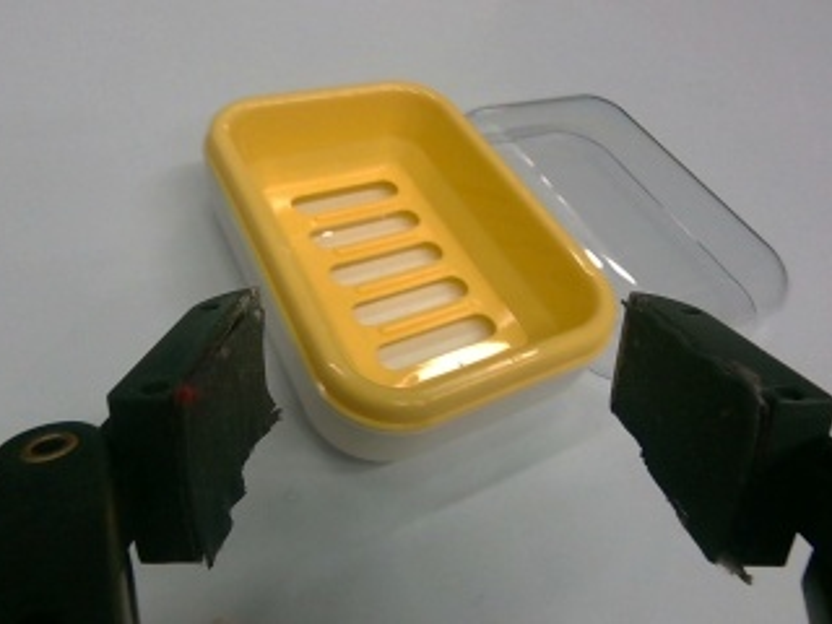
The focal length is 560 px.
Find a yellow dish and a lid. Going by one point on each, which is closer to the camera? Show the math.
Yellow dish: pixel (406, 261), depth ≈ 19.8 cm
Lid: pixel (630, 196), depth ≈ 26.1 cm
Comparison: 19.8 < 26.1
Closer: yellow dish
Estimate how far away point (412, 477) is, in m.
0.159
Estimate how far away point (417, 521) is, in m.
0.152
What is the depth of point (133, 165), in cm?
21.7
